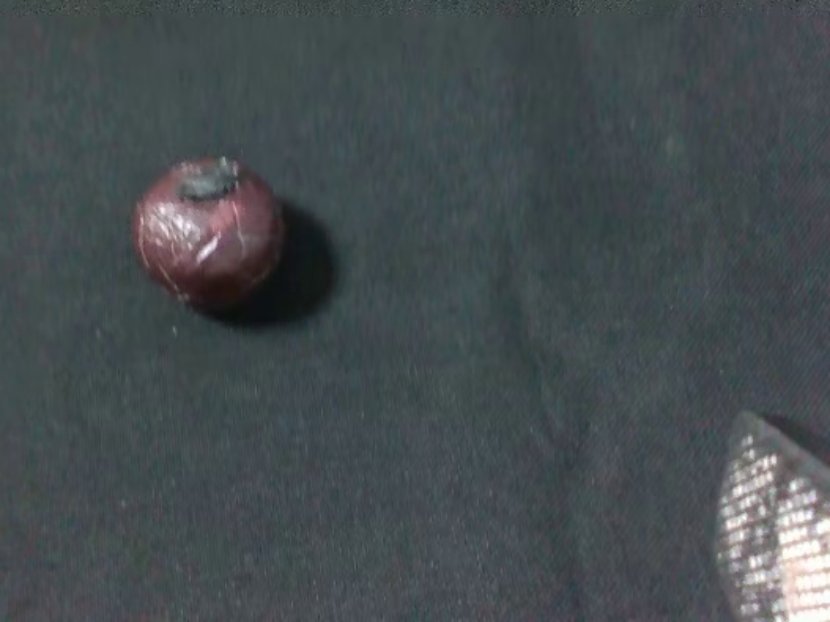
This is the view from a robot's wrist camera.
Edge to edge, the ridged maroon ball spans 5.5 cm.
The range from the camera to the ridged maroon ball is 35.4 cm.
